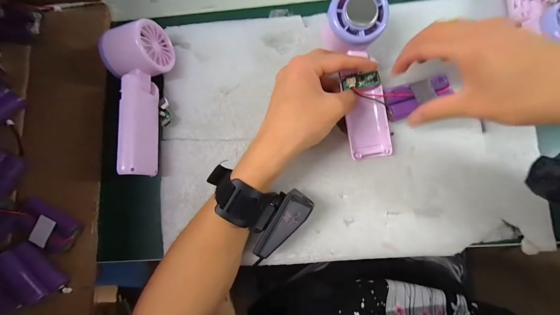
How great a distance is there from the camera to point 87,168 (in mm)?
330

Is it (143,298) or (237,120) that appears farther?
(237,120)

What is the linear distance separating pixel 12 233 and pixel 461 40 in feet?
1.65

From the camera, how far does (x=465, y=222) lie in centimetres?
25.9

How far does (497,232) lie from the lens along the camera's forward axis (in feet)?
0.85

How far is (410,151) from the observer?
0.27 metres

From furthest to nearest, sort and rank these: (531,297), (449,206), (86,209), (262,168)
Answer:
(531,297)
(86,209)
(449,206)
(262,168)

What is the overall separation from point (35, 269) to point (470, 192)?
471 millimetres

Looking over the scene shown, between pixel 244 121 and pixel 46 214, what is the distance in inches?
9.48

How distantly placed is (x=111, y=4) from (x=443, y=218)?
0.47 m

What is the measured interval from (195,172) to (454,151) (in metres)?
0.28

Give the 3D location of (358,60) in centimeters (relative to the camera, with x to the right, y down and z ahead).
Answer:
(7.3, -9.1, 23.6)

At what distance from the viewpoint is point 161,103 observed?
0.930 ft

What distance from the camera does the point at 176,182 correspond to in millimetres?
284

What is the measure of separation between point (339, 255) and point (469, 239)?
0.430 feet

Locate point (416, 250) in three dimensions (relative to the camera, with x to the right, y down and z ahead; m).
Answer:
(0.140, 0.095, 0.258)

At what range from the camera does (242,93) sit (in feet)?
0.96

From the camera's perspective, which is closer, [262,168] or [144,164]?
[262,168]

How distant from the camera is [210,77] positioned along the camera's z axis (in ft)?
0.97

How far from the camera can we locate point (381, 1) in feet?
0.78

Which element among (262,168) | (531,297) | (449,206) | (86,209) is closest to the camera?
(262,168)

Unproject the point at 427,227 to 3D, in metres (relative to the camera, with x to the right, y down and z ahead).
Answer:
(0.152, 0.072, 0.259)
